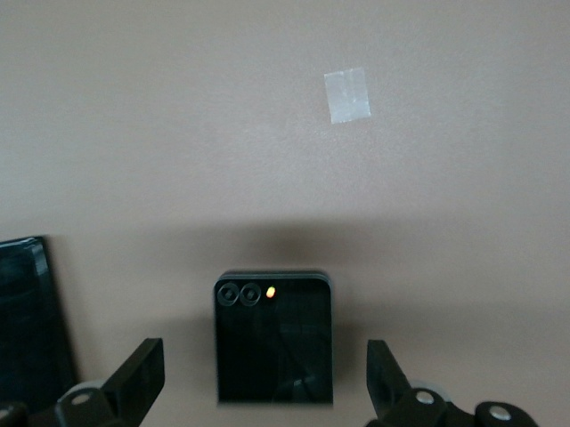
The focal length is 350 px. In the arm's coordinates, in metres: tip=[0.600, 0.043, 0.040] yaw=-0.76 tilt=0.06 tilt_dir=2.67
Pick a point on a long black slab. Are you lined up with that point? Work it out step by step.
Long black slab: pixel (27, 311)
Spot straight below the gripper: (274, 314)
Gap right in the picture ≈ -0.156 m
Gap up in the picture ≈ -0.001 m
Picture right, in the arm's axes = (cos(yaw), sin(yaw)) = (cos(-0.76), sin(-0.76)) = (0.725, -0.689)
Picture up, in the arm's axes = (-sin(yaw), cos(yaw)) = (0.689, 0.725)
Move = gap right · picture right + gap up · picture up = -0.156 · (0.725, -0.689) + (-0.001) · (0.689, 0.725) = (-0.114, 0.107) m
New position = tip + move = (0.600, 0.043) + (-0.114, 0.107) = (0.486, 0.150) m
Length of the move = √((-0.114)² + 0.107²) = 0.156 m
Lined up (within 0.02 m)? 0.156 ≥ 0.02, so no
